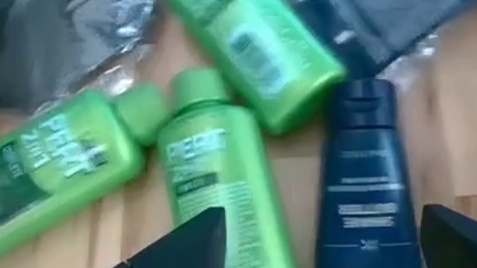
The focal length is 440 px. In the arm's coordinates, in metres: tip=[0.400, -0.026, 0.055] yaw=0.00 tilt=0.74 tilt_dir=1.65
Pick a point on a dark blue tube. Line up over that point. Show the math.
Dark blue tube: pixel (369, 220)
Spot straight below the gripper: (328, 249)
Gap right in the picture: about 0.014 m
Gap up in the picture: about 0.009 m
Picture right, in the arm's axes = (cos(yaw), sin(yaw)) = (cos(0.00), sin(0.00)) = (1.000, 0.000)
Picture up, in the arm's axes = (-sin(yaw), cos(yaw)) = (0.000, 1.000)
Move = gap right * picture right + gap up * picture up = 0.014 * (1.000, 0.000) + 0.009 * (0.000, 1.000) = (0.014, 0.009) m
Target = tip + move = (0.400, -0.026) + (0.014, 0.009) = (0.414, -0.017) m
Distance to move = sqrt(0.014^2 + 0.009^2) = 0.017 m
Lined up already (within 0.02 m)? 0.017 < 0.02, so yes
